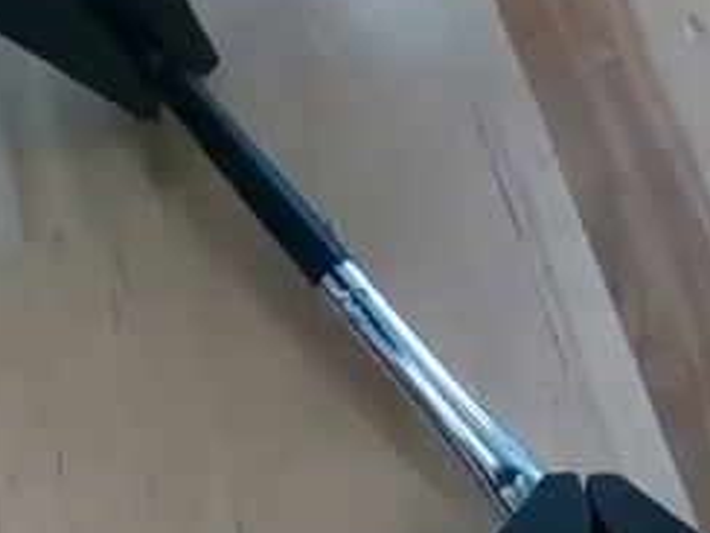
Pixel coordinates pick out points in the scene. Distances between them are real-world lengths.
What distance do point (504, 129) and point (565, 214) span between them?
0.016 m

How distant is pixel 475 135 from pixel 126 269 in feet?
0.175

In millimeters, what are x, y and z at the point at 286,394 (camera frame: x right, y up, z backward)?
(-8, -17, -126)

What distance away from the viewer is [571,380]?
4.46 inches

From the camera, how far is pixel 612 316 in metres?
0.114

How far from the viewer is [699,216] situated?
4.54 inches

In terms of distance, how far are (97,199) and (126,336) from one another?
0.076ft

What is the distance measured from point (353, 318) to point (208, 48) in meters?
0.051

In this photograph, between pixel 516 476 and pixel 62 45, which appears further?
pixel 62 45

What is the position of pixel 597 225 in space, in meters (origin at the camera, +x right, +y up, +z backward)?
(0.032, 0.005, -0.120)

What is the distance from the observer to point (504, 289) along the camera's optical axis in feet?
0.396

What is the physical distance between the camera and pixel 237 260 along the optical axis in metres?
0.136

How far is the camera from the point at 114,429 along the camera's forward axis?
5.21 inches

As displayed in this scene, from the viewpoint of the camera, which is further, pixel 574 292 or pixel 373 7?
pixel 373 7

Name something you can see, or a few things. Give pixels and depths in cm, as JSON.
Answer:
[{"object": "ferrule", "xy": [426, 400], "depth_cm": 11.6}]

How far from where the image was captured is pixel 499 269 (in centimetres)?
12.2

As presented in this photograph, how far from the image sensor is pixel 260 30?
150 mm
